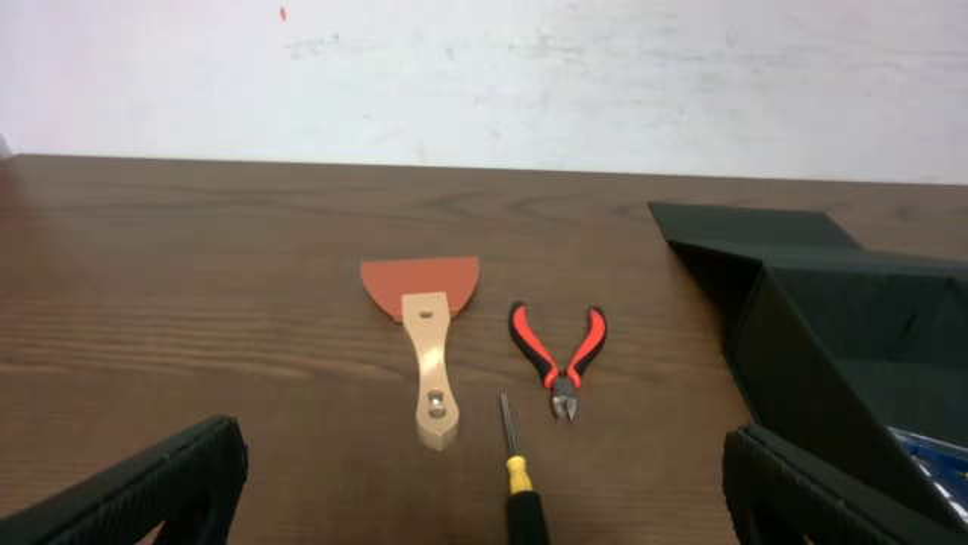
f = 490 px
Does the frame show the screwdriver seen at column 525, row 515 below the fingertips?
Yes

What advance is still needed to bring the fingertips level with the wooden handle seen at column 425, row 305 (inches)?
9.7 in

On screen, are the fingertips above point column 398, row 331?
No

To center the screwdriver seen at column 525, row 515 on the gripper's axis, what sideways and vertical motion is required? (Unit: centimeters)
Right 1.9 cm and down 13.9 cm

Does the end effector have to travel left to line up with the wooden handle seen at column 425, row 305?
Yes

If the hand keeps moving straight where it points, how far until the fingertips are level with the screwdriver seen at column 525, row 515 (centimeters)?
9.2 cm

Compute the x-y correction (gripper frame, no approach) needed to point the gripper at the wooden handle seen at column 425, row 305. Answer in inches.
Left 1.8 in and down 4.3 in

